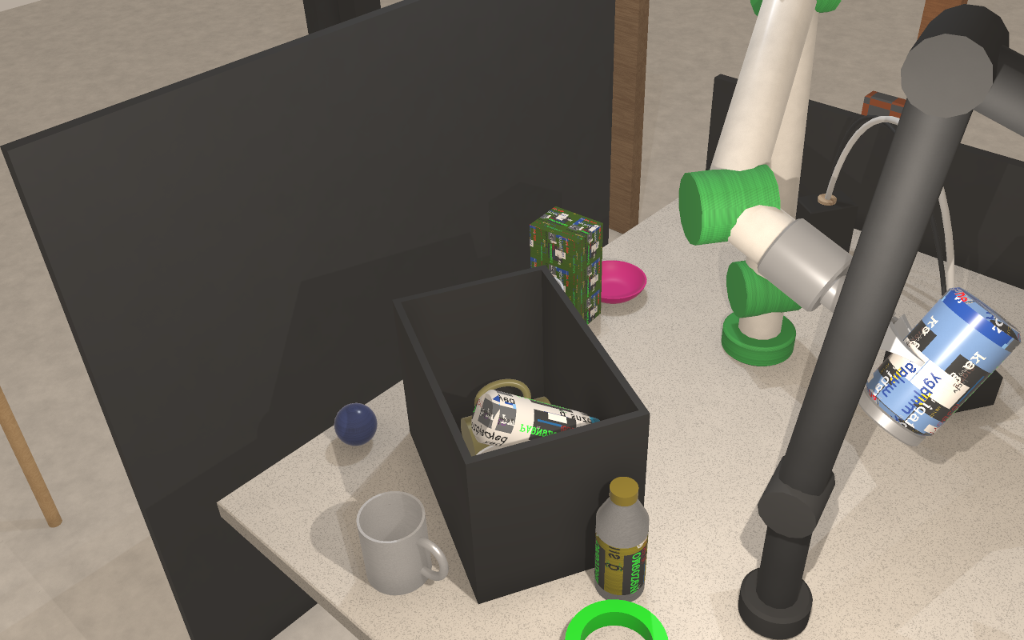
<question>How far is the jar at 946,371 away from the ball at 355,424? Use metres. Just the number.</question>
<answer>0.707</answer>
<question>Does the jar at 946,371 appear deeper in the image than the surface at 402,207? (Y/N)</question>
<answer>N.</answer>
<question>Depth estimate for the surface at 473,558, please. Use metres. Just the number.</question>
<answer>1.044</answer>
<question>What's the depth to the ball at 355,424? Use metres. Just the number.</question>
<answer>1.261</answer>
